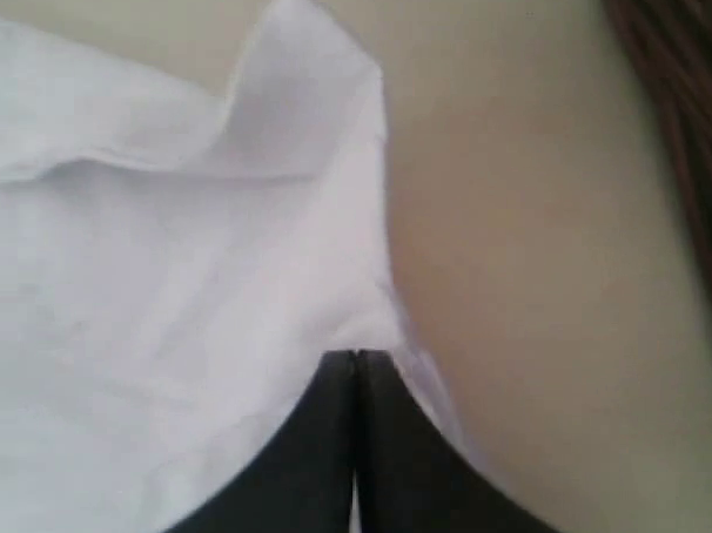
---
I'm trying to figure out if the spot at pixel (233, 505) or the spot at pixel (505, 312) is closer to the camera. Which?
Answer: spot at pixel (233, 505)
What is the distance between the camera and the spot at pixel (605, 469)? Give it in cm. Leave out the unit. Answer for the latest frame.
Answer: 16.8
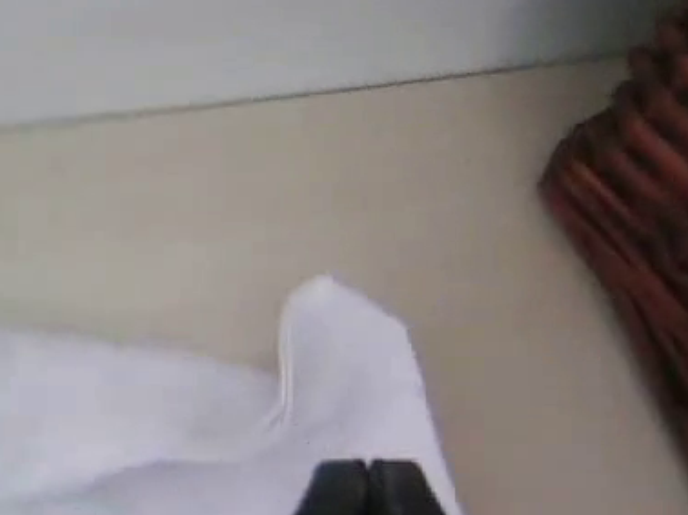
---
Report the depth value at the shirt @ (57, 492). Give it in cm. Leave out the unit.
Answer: 24.6
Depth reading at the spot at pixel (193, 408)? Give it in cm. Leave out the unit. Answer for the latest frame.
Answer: 26.7
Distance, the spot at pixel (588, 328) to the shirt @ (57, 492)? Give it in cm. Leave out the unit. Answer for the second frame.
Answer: 18.7
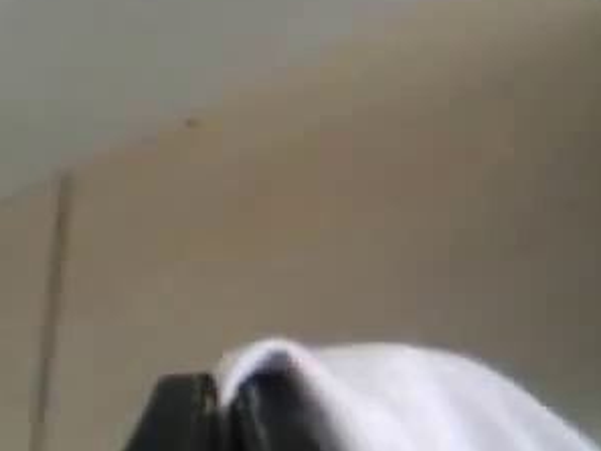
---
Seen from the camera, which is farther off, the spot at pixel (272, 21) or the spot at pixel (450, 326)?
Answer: spot at pixel (272, 21)
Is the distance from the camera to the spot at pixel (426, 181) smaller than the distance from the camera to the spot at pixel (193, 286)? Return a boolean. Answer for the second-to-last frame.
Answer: False
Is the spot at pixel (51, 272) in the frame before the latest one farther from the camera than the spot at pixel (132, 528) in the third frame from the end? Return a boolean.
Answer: True
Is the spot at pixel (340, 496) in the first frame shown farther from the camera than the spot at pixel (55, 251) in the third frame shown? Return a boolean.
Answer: False
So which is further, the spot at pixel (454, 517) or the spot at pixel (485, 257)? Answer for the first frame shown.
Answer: spot at pixel (485, 257)
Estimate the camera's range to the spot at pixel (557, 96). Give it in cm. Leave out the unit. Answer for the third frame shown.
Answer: 58.4
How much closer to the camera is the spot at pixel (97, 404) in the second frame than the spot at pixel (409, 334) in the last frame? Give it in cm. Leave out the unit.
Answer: 29.7
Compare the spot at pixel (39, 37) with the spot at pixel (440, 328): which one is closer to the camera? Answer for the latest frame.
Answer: spot at pixel (440, 328)
